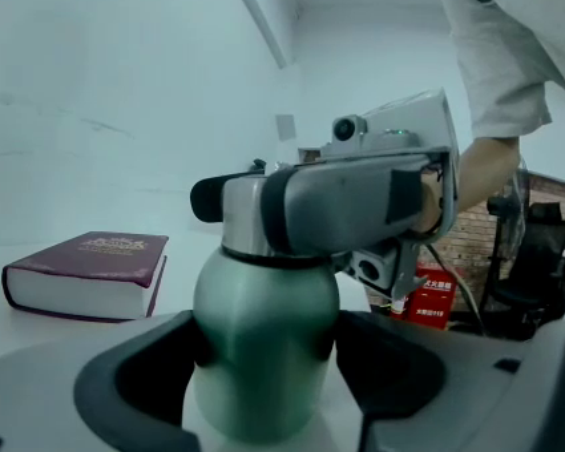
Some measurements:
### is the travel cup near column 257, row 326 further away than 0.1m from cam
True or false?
false

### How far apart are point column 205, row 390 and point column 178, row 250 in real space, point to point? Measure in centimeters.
Straight line: 40.0cm.

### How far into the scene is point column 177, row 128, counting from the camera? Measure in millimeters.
Point column 177, row 128 sits about 602mm away.

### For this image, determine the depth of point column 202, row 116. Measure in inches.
28.3in, roughly.

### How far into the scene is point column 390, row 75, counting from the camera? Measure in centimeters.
144.2cm.

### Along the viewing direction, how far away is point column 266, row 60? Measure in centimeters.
It's about 121.7cm away.

